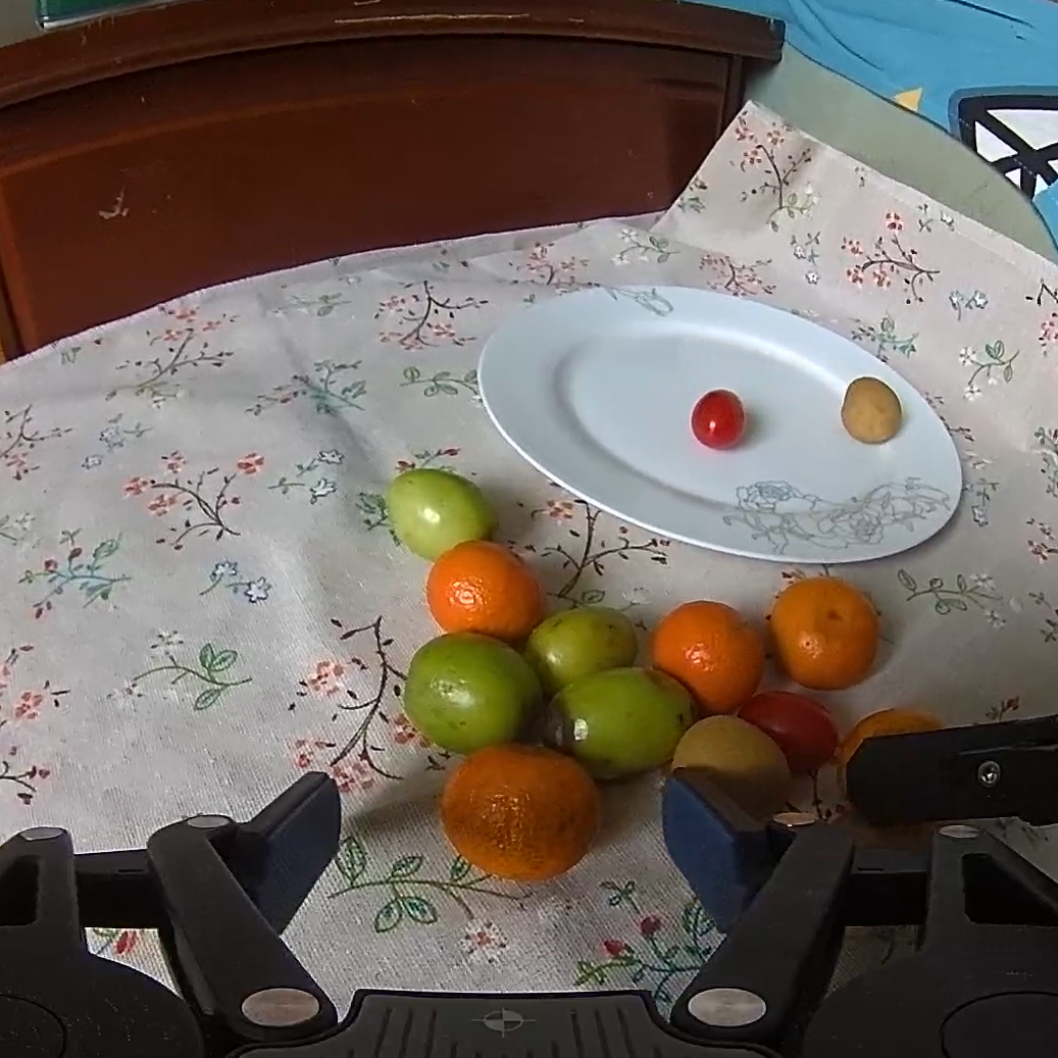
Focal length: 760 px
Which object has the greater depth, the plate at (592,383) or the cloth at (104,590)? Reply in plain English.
In terms of distance to the camera, between the plate at (592,383) and the cloth at (104,590) the larger belongs to the plate.
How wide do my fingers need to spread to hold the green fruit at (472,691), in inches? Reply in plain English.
A grasp on the green fruit at (472,691) requires a jaw opening of about 1.2 inches.
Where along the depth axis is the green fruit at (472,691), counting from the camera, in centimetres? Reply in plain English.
The range from the camera to the green fruit at (472,691) is 17.5 centimetres.
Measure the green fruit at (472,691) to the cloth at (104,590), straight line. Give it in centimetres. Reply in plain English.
Going straight from the green fruit at (472,691) to the cloth at (104,590) covers 13.3 centimetres.
